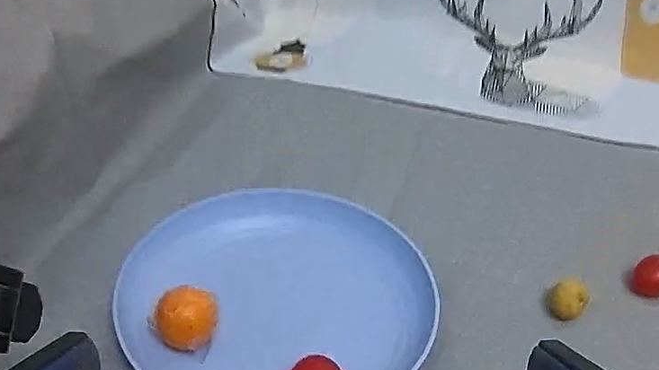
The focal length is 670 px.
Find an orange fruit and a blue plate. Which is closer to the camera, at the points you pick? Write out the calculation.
Orange fruit: pixel (183, 320), depth ≈ 37.4 cm
Blue plate: pixel (303, 275), depth ≈ 44.0 cm
Compare the depths: 37.4 < 44.0
Answer: orange fruit
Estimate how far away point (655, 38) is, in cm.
65.0
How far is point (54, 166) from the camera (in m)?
0.468
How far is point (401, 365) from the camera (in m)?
0.373
